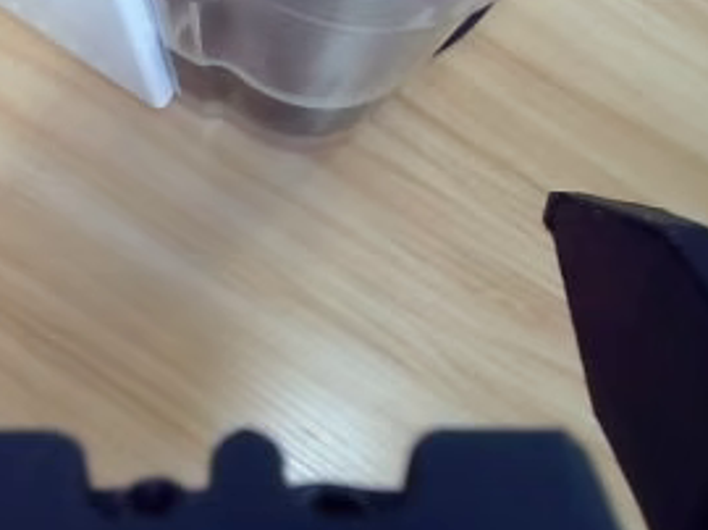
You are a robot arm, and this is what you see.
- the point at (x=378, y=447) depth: 29.0 centimetres
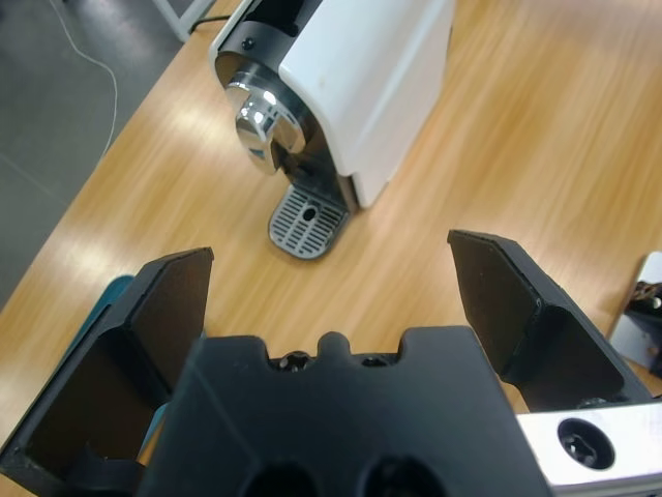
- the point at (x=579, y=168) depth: 33.6 centimetres
